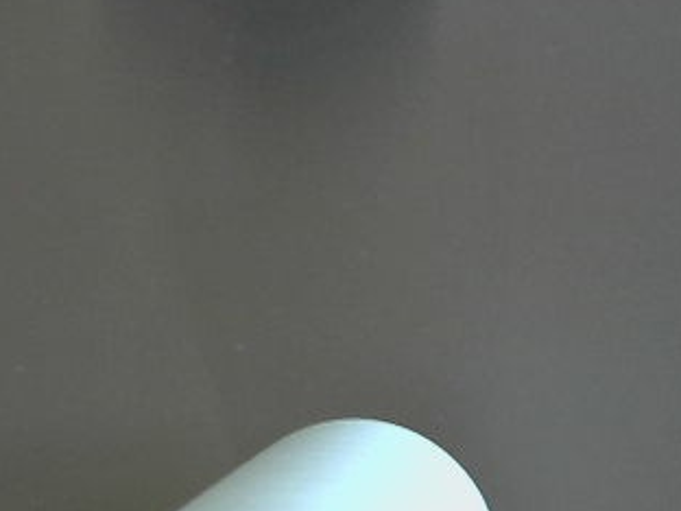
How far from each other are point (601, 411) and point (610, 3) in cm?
9.0

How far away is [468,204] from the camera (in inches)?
8.83

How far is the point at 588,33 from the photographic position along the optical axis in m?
0.22

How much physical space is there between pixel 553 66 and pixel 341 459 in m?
0.10

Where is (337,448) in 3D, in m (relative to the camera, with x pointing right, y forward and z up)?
(0.000, 0.207, -0.039)

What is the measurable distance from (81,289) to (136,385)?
2.6 centimetres

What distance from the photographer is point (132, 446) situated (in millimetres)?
243

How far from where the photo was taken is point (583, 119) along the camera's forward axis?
218mm

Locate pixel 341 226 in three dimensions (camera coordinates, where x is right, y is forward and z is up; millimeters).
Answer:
(0, 230, 7)

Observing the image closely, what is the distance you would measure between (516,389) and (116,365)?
0.09 meters

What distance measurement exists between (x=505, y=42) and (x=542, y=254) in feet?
0.16

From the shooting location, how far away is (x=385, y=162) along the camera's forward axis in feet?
0.75

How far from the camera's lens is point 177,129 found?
0.24 m

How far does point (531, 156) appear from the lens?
0.22 metres

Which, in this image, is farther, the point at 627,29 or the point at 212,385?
the point at 212,385

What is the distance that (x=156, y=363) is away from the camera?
0.24m

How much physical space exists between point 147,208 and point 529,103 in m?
0.09

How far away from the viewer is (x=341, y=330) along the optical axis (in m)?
0.23

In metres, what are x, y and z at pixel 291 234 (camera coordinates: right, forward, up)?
(-0.011, 0.233, 0.005)
